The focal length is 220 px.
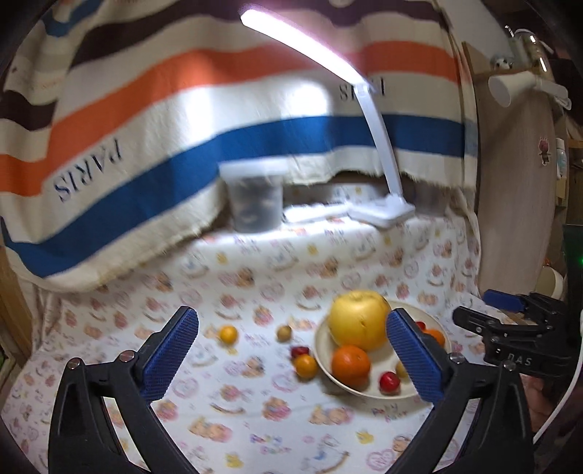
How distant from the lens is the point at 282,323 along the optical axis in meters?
0.347

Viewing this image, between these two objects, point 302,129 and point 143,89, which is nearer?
point 143,89

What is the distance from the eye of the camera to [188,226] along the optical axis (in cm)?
28.1

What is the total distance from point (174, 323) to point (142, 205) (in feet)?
0.743

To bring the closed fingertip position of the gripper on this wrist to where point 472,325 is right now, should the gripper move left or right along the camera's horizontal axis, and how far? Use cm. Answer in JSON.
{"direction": "right", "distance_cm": 16.1}

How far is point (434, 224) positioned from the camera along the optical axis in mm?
372

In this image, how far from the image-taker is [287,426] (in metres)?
0.178

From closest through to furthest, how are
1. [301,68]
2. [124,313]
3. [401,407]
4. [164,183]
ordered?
1. [401,407]
2. [164,183]
3. [301,68]
4. [124,313]

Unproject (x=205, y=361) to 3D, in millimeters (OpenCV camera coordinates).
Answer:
(-119, 165, 268)

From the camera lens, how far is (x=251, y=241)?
314mm

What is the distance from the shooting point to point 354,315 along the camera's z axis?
0.249 m

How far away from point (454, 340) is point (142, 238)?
479mm

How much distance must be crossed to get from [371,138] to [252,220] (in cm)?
26.7

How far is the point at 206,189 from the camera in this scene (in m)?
0.289

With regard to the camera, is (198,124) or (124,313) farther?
(124,313)

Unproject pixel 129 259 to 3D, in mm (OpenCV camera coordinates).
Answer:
(-219, 22, 247)

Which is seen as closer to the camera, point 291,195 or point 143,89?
point 143,89

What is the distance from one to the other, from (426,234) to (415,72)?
0.298m

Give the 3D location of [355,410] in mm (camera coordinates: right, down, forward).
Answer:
(72, 184, 190)

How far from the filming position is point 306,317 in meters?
0.355

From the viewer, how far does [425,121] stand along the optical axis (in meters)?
0.276

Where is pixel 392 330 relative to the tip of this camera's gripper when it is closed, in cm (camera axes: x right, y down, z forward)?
(5.0, 0.8, -3.5)

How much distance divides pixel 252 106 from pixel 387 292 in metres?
0.408

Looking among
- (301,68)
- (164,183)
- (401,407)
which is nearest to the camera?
(401,407)

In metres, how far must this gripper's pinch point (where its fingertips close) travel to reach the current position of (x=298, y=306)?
0.239

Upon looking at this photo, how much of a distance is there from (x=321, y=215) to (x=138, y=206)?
0.284 m

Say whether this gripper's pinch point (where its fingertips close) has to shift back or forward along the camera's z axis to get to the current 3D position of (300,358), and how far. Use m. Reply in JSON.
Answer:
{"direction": "forward", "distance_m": 0.118}
